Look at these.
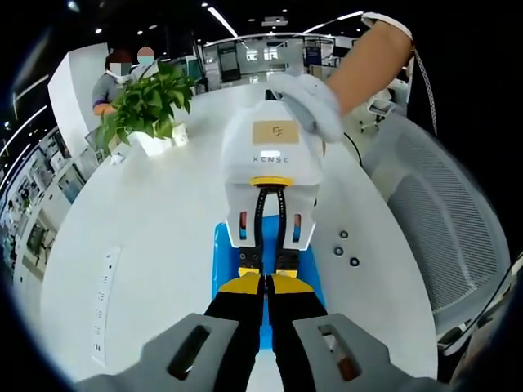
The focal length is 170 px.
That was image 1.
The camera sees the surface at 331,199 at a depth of 0.312 m.
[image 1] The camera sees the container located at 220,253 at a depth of 0.211 m.
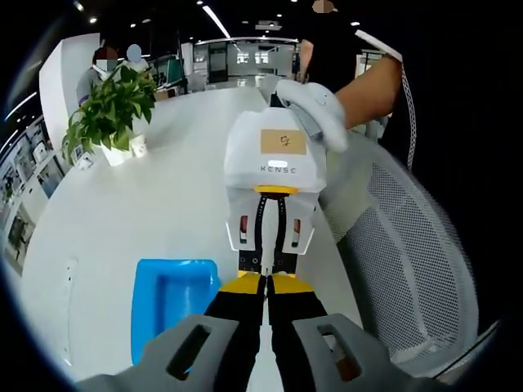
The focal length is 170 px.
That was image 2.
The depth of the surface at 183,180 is 0.393 m.
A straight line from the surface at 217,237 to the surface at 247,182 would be 0.214 m long.
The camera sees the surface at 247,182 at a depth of 0.099 m.
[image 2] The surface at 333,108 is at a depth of 0.090 m.
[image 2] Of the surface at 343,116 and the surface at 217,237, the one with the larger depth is the surface at 217,237.
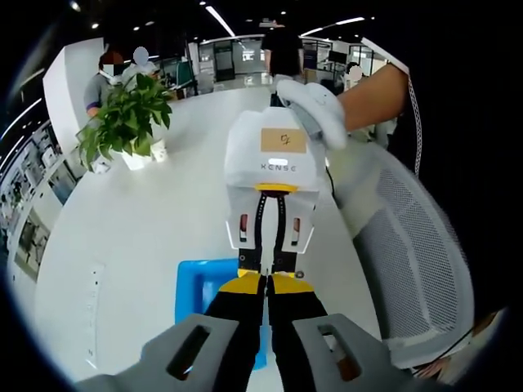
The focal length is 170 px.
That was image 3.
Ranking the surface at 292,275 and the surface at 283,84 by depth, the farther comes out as the surface at 292,275.
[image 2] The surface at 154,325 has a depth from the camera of 0.157 m.
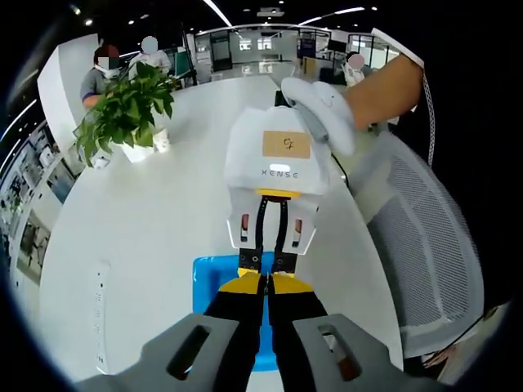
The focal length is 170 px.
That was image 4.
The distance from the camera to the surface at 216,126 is 0.603 m.
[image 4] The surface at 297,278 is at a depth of 0.251 m.
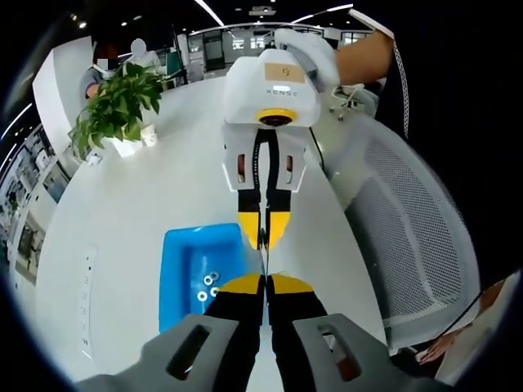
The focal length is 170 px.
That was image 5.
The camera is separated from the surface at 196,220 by 0.310 m.
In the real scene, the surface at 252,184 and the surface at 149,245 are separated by 0.263 m, point to point.
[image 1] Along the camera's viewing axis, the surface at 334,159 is 0.401 m out.
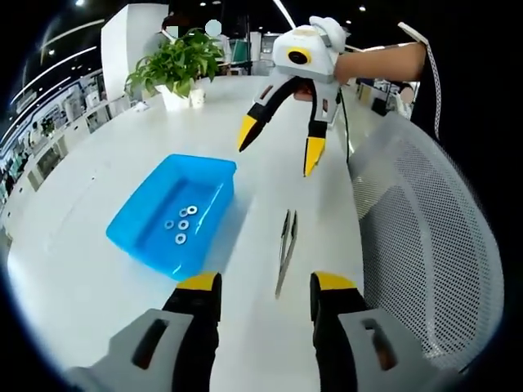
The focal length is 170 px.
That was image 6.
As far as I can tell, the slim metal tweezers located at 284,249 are 0.203 m from the camera.
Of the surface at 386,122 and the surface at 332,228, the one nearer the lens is the surface at 332,228.
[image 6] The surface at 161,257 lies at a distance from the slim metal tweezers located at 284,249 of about 0.155 m.
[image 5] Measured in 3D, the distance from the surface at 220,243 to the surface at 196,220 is 0.078 m.
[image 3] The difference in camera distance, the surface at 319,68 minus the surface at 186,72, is 2.543 m.
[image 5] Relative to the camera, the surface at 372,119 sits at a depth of 0.268 m.
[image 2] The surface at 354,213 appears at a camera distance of 0.298 m.
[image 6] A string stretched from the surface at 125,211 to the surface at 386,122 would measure 0.470 m.
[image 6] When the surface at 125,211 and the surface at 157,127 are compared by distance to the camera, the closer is the surface at 125,211.
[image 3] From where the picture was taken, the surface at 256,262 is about 0.159 m away.
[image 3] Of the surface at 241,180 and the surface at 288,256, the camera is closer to the surface at 241,180.
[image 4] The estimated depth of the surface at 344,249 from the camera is 0.276 m.
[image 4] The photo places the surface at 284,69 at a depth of 0.962 m.
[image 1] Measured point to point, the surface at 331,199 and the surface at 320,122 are 0.244 m apart.
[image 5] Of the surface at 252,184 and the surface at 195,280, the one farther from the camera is the surface at 195,280.
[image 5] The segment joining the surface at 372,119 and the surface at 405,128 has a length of 0.080 m.
